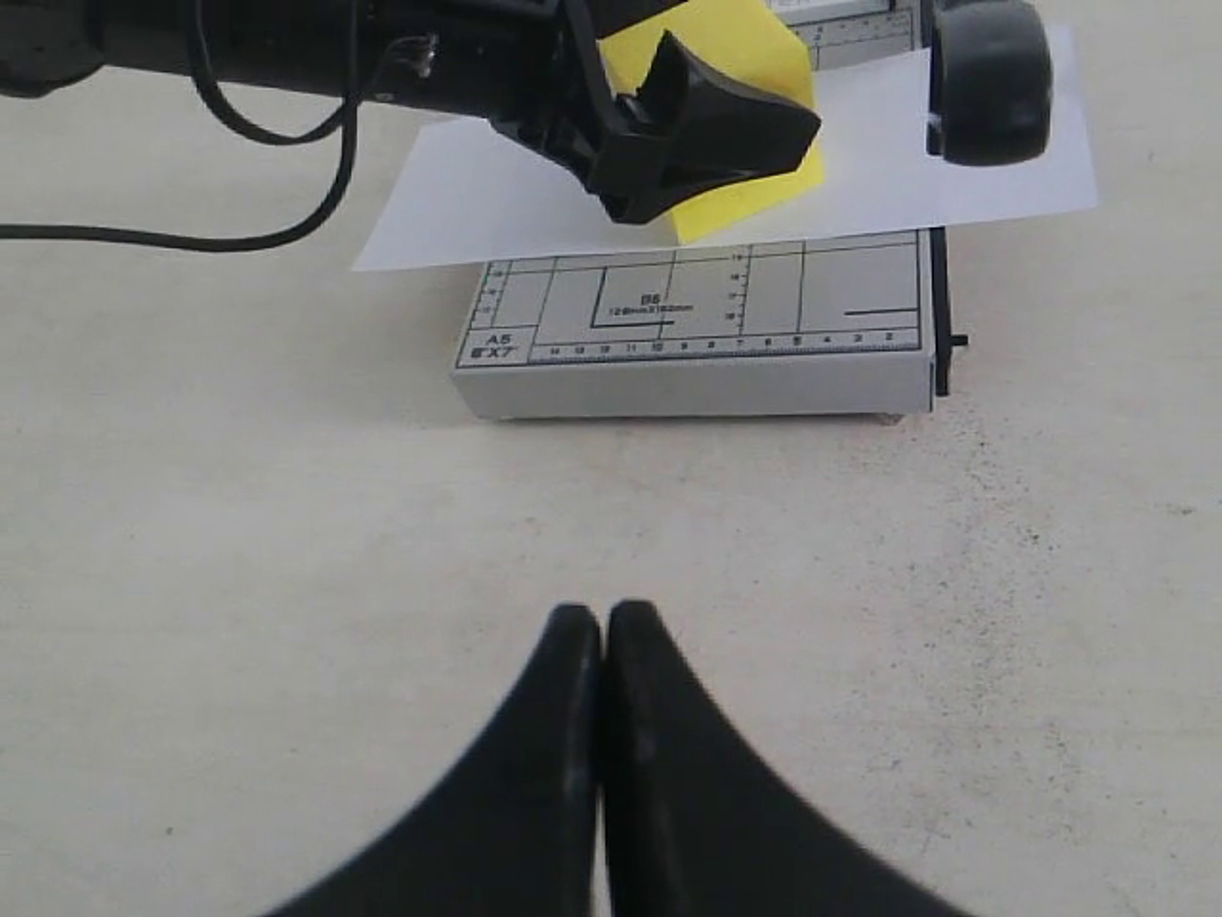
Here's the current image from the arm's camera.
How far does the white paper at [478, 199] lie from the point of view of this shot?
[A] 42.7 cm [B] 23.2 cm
A

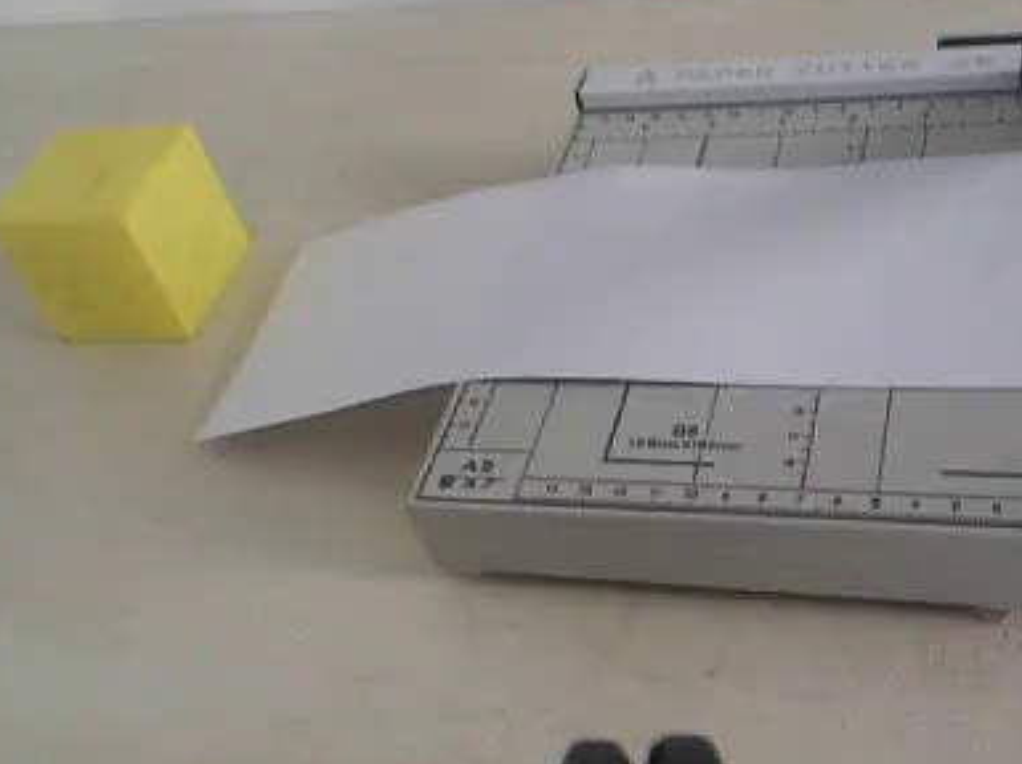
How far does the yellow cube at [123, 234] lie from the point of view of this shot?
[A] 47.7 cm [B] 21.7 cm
A

